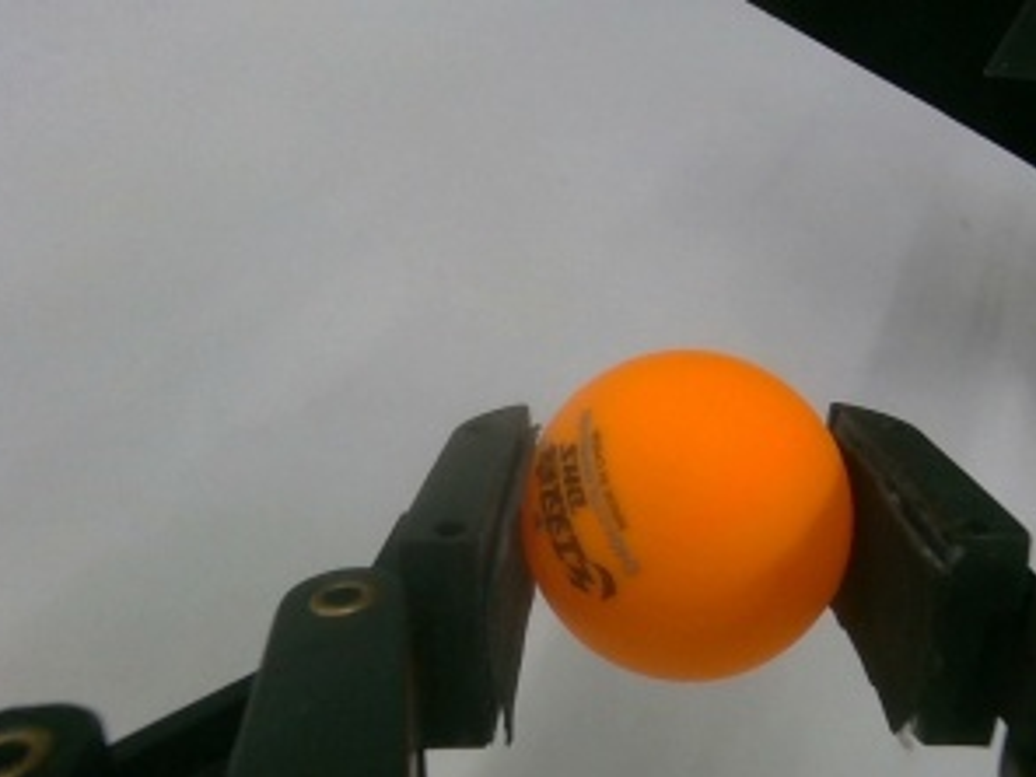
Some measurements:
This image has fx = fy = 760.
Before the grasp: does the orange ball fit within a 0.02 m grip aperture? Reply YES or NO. NO
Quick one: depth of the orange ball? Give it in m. 0.07 m
